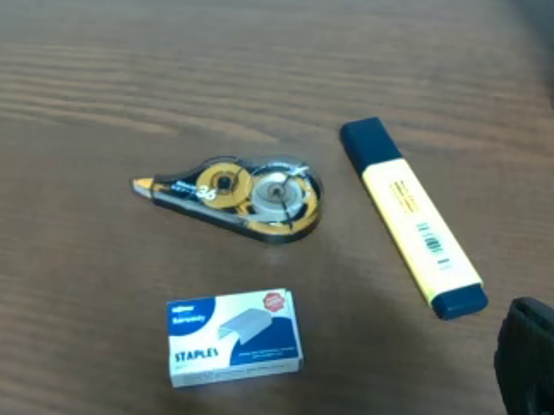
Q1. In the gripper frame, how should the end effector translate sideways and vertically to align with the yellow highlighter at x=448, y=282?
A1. right by 9.1 centimetres, then down by 9.1 centimetres

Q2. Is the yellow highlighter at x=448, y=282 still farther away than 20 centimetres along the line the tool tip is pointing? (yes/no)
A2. no

